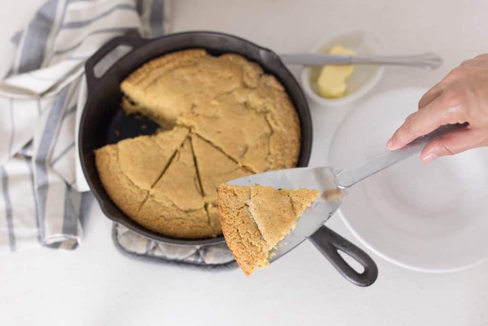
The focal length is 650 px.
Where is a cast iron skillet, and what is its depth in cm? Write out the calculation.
Position in the image: (122, 127)
Endpoints: (86, 66), (376, 268)
Size in the image = √((376 − 86)² + (268 − 66)²) = 353 px
Actual size ≈ 41.2 cm
Depth = focal length × actual size / size in the image = 650 × 41.2 / 353 = 75.9 cm
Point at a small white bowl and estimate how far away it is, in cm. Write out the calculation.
Position in the image: (359, 74)
Endpoints: (310, 98), (381, 37)
Size in the image = √((381 − 310)² + (98 − 37)²) = 94 px
Actual size ≈ 11.3 cm
Depth = focal length × actual size / size in the image = 650 × 11.3 / 94 = 78.1 cm
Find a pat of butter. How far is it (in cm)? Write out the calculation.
Position in the image: (335, 76)
Endpoints: (327, 97), (345, 48)
Size in the image = √((345 − 327)² + (97 − 48)²) = 52 px
Actual size ≈ 6.1 cm
Depth = focal length × actual size / size in the image = 650 × 6.1 / 52 = 76.2 cm
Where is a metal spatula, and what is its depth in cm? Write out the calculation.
Position in the image: (332, 202)
Endpoints: (270, 260), (465, 123)
Size in the image = √((465 − 270)² + (260 − 123)²) = 238 px
Actual size ≈ 23.4 cm
Depth = focal length × actual size / size in the image = 650 × 23.4 / 238 = 63.9 cm
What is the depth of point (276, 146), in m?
0.733
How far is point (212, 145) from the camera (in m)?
0.744
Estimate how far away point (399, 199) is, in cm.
73.1
